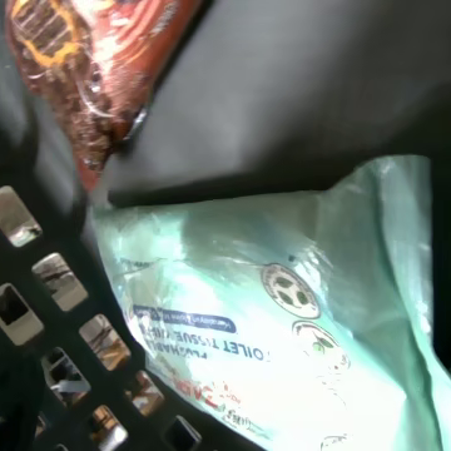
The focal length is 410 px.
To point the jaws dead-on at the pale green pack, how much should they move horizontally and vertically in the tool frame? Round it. 0.01 m to the right, then 0.02 m up
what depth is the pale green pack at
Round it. 0.09 m
